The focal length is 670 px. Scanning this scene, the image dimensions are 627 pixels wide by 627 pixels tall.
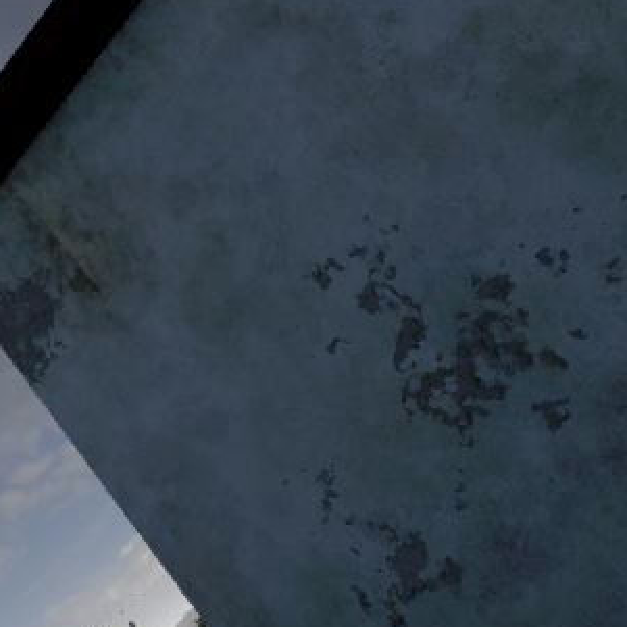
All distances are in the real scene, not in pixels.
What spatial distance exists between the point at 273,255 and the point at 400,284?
0.45 metres

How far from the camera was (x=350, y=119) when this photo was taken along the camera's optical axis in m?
2.26

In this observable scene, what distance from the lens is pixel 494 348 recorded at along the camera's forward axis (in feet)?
6.89

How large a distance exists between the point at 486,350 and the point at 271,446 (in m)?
0.77

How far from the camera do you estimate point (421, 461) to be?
7.03 ft

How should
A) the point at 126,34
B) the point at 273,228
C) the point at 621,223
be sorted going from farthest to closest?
the point at 126,34, the point at 273,228, the point at 621,223

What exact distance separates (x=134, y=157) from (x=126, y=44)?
0.45 meters

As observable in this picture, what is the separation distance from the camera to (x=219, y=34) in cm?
242

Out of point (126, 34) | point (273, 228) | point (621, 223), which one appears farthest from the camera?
point (126, 34)

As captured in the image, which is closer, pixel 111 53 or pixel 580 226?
pixel 580 226

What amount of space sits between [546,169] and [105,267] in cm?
158

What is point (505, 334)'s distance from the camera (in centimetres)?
209

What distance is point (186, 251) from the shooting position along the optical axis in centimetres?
241

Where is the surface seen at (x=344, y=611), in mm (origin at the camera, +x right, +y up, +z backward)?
(93, -973, -2186)

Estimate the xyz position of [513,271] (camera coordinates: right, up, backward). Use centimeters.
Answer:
(59, 13, -210)

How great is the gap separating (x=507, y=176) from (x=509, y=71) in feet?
1.06

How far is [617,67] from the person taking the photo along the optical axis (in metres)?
2.05

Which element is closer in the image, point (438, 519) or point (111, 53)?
point (438, 519)

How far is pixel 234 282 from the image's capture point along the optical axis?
2.35m

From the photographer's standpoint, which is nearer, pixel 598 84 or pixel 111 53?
pixel 598 84

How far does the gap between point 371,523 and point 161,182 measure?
1.42 meters

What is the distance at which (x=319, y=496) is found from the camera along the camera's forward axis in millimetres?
2228

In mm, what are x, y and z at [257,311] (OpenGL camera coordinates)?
(-206, 8, -2324)
